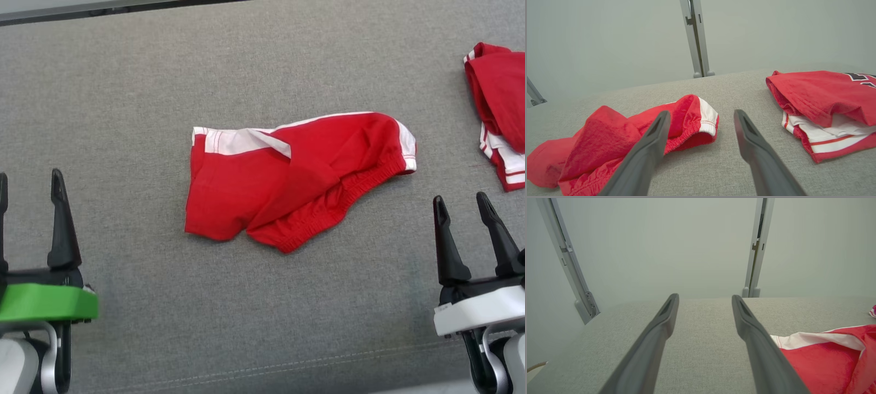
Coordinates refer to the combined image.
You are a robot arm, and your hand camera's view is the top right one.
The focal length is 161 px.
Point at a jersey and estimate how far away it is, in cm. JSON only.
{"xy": [839, 99], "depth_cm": 19.3}
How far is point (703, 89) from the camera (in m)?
0.385
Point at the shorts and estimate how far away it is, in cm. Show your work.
Location: (617, 141)
Edge pixels: (534, 184), (705, 101)
Size in the image = √((705 − 534)² + (184 − 101)²) = 190 px
Physical size ≈ 26.2 cm
Depth = focal length × physical size ÷ size in the image = 161 × 26.2 ÷ 190 = 22.2 cm
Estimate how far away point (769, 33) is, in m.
0.714
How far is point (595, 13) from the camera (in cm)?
71.8
